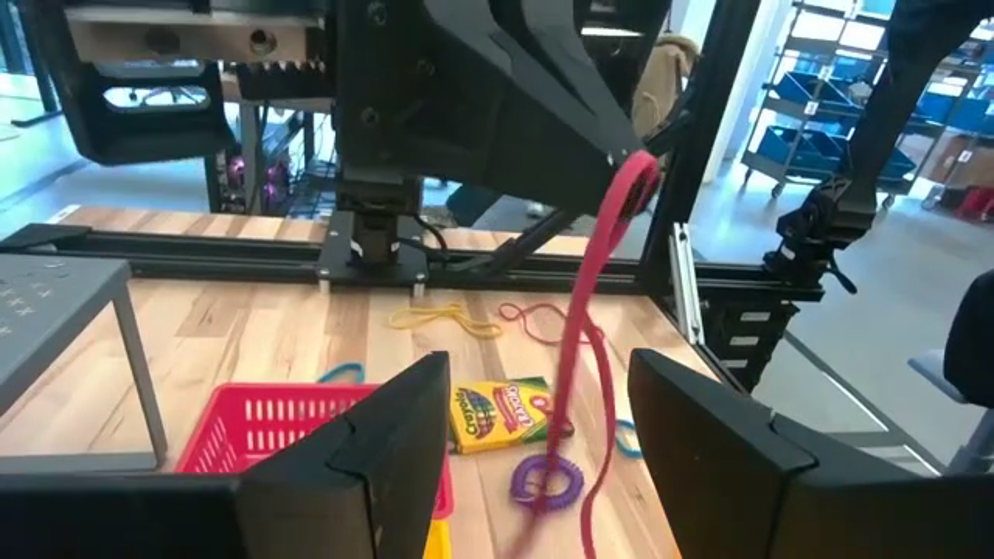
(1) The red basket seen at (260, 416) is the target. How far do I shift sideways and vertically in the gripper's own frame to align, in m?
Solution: Left 0.180 m / down 0.152 m.
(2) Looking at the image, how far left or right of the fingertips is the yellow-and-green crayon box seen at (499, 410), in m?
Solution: Left 0.012 m.
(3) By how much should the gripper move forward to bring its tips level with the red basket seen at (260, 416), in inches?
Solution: ~7.9 in.
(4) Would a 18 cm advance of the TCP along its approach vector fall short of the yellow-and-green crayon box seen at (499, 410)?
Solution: Yes.
